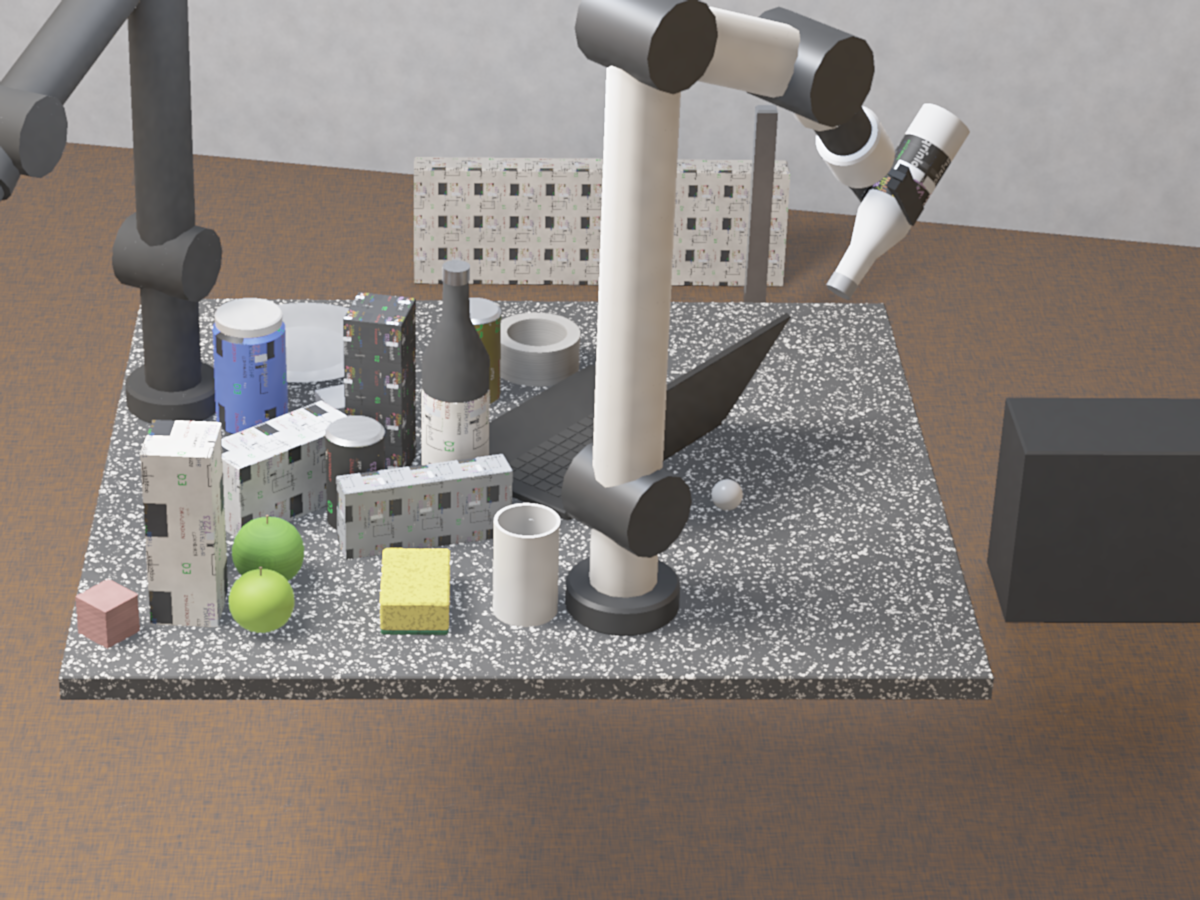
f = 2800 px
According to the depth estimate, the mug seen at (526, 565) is 297 cm from the camera.
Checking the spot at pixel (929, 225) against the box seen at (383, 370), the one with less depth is the box seen at (383, 370).
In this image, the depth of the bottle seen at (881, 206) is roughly 307 cm.
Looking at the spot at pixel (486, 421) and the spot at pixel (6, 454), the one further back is the spot at pixel (6, 454).
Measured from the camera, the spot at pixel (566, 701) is 428 cm away.
